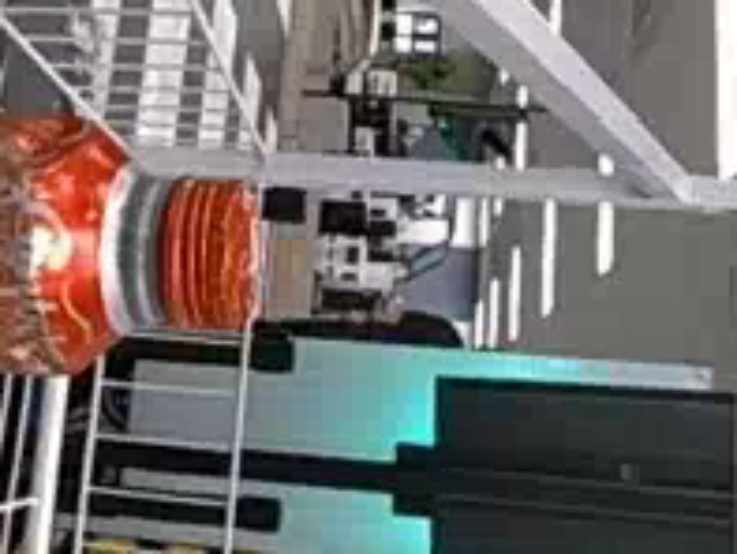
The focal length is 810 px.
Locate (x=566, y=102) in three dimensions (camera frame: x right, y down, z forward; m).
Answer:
(0.071, -0.063, 0.303)

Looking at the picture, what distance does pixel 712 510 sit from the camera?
130.1 centimetres

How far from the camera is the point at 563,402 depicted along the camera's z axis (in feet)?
4.459

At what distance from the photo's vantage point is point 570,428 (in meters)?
1.347

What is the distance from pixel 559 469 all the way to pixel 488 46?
116.3 centimetres

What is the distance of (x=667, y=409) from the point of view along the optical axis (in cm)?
135.3

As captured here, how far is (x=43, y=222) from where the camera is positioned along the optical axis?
170 millimetres

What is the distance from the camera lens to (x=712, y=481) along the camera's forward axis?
1.331 m

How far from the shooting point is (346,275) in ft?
28.914

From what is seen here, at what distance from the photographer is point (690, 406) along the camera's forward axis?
4.451 ft

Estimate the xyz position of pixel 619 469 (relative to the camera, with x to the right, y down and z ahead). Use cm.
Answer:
(38.9, 30.3, 132.8)

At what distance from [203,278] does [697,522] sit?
51.03 inches

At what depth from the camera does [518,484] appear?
128.0 cm

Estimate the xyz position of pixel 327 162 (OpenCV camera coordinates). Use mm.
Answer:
(-23, -60, 429)
